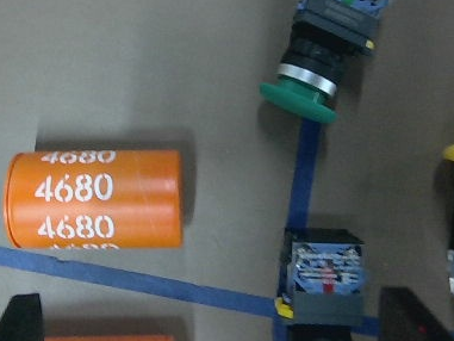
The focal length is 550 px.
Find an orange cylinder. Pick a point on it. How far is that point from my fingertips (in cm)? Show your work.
Where the fingertips would meet: pixel (205, 304), depth: about 16.0 cm
Orange cylinder: pixel (107, 198), depth: about 24.9 cm
Ahead = object depth - fingertip depth = 24.9 - 16.0 = 8.9 cm
Right of the fingertips: about -3.7 cm
Down from the fingertips: about -1.6 cm
Distance = sqrt(ahead^2 + right^2 + down^2) = sqrt(8.9^2 + (-3.7)^2 + (-1.6)^2) = 9.8 cm
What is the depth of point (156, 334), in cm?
29.2
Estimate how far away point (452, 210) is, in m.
0.283
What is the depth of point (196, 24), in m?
0.288
